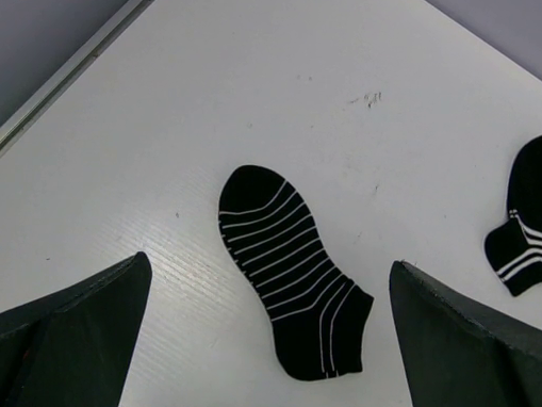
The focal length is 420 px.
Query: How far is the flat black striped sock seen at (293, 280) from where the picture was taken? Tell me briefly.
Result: From the lens, the flat black striped sock seen at (293, 280) is about 0.372 m away.
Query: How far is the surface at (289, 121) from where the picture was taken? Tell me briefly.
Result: From the lens, the surface at (289, 121) is about 0.425 m away.
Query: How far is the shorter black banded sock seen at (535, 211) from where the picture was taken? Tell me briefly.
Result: From the lens, the shorter black banded sock seen at (535, 211) is about 0.443 m away.
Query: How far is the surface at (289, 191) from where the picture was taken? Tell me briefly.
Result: From the lens, the surface at (289, 191) is about 0.391 m away.
